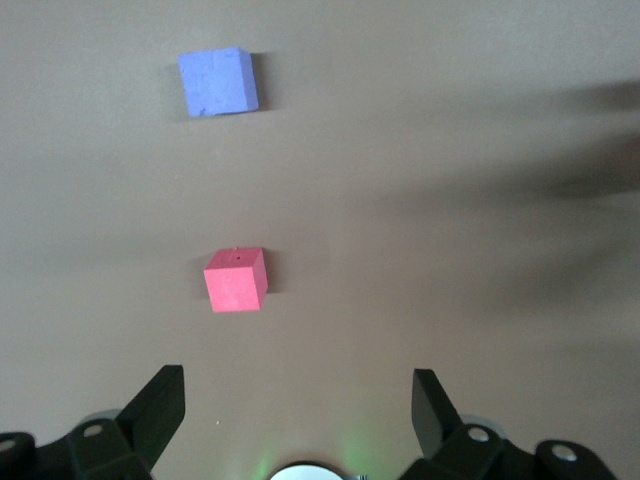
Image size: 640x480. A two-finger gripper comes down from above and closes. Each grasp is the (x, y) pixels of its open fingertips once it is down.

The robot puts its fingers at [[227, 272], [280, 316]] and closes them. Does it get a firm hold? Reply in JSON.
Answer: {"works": false, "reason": "finger_hits_object"}

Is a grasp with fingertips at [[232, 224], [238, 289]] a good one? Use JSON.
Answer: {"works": false, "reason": "finger_hits_object"}

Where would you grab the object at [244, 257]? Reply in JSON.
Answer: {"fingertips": [[207, 258], [266, 298]]}

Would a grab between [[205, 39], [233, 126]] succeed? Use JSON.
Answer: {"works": true}

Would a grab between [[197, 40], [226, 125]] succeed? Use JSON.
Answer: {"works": true}

